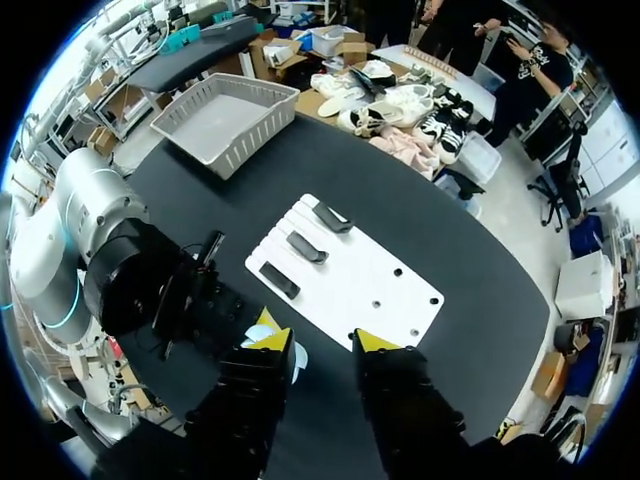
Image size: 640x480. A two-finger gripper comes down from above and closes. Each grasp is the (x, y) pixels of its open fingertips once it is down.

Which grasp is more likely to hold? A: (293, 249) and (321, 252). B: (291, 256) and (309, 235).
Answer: B

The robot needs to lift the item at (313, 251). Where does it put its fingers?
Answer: [[298, 262], [315, 240]]

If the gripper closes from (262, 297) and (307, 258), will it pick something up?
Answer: No

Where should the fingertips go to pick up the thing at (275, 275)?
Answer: [[257, 267], [307, 296]]

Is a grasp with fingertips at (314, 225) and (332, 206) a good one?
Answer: Yes

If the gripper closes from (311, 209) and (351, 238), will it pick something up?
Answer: Yes

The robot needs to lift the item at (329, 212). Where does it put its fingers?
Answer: [[322, 232], [340, 213]]

